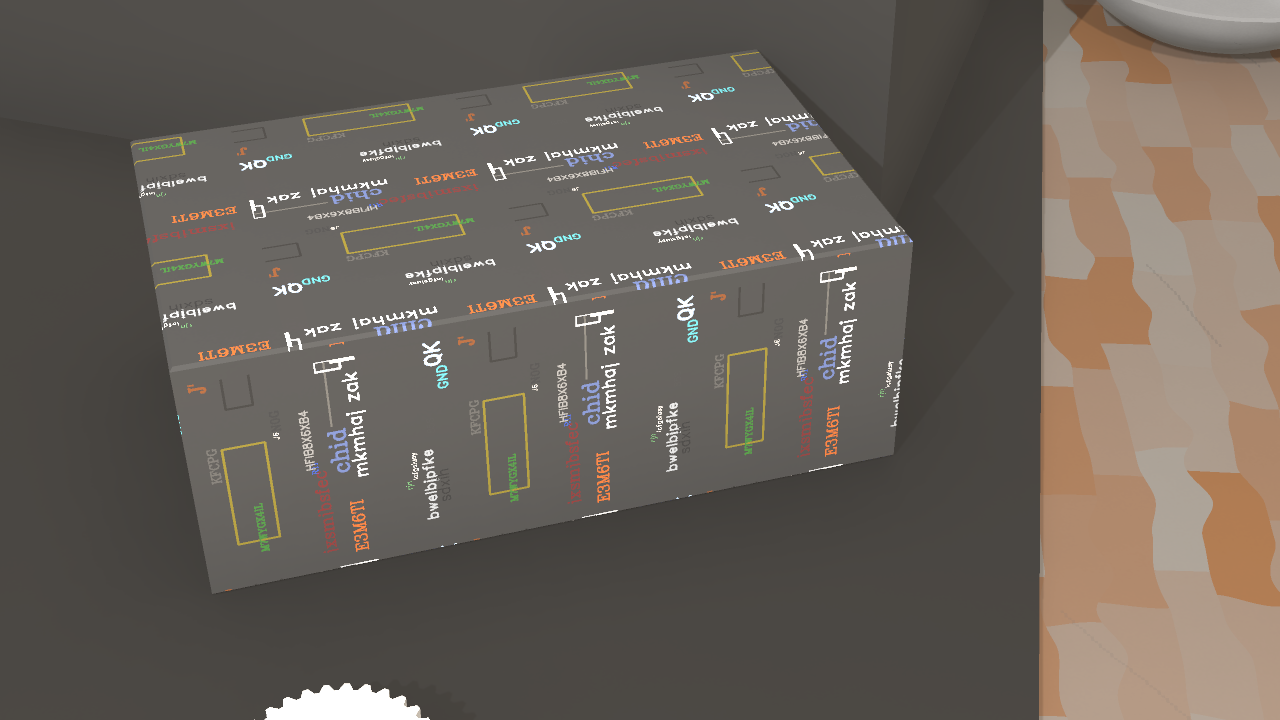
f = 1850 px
(1) What depth would a depth sensor at the camera report for the point at x=848, y=357?
Solution: 430 millimeters or so.
(2) What distance is there between the point at x=870, y=133 and the box located at x=515, y=310?
Solution: Estimated: 146 millimeters.
(3) Tell me whether the point at x=104, y=74 is closer to the camera than the point at x=775, y=229. Answer yes or no.
Solution: No.
(4) farther from camera: the point at x=869, y=209 or the point at x=870, y=133?
Solution: Probably the point at x=870, y=133.
